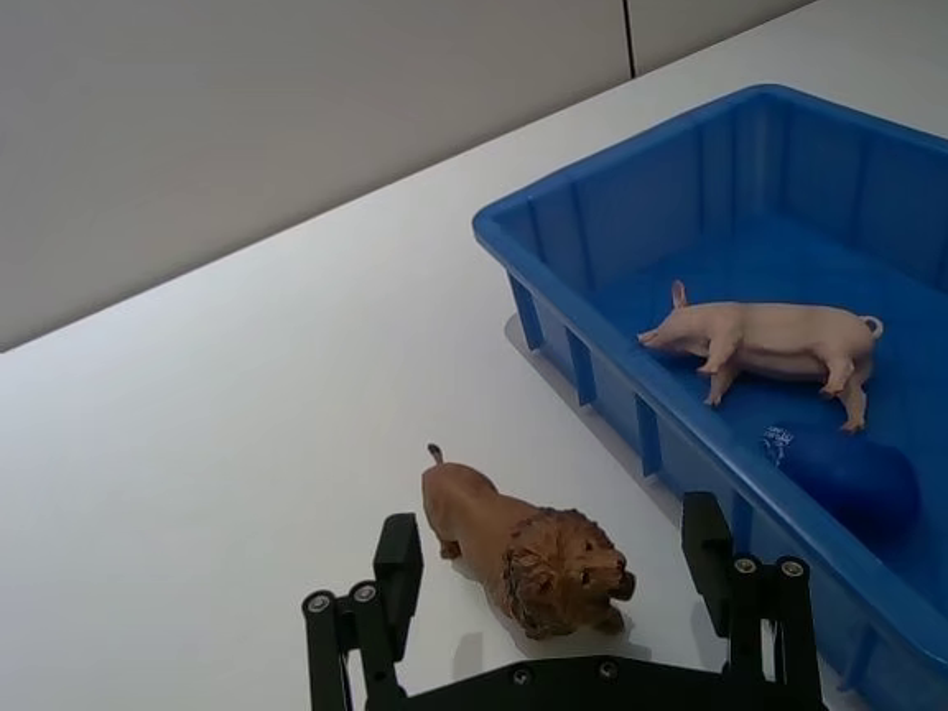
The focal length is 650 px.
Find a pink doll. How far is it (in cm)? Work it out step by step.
Pixel: (764, 339)
Edge pixels: (645, 331), (870, 374)
Size in pixels = sqrt((870 - 645)**2 + (374 - 331)**2) = 229 px
Physical size ~ 8.9 cm
Depth = focal length * physical size / size in pixels = 650 * 8.9 / 229 = 25.3 cm
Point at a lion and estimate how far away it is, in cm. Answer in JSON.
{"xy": [525, 555], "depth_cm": 16.4}
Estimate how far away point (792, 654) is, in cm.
13.7
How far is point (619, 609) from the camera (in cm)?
21.5
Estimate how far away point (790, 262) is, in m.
0.327
